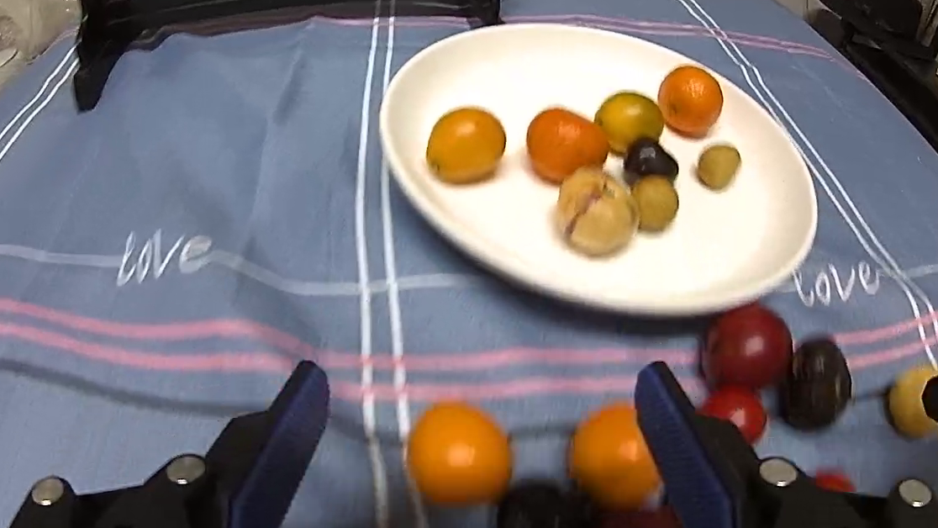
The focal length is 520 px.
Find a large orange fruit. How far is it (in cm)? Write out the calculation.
Position in the image: (566, 144)
Endpoints: (527, 156), (599, 128)
Size in the image = √((599 - 527)² + (156 - 128)²) = 77 px
Actual size ≈ 4.1 cm
Depth = focal length · actual size / size in the image = 520 · 4.1 / 77 = 27.7 cm
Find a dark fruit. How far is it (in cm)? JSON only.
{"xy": [818, 387], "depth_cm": 17.7}
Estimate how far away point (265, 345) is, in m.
0.188
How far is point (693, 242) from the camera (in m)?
0.261
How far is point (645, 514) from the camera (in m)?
0.141
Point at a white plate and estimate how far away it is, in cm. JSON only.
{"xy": [729, 246], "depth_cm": 26.0}
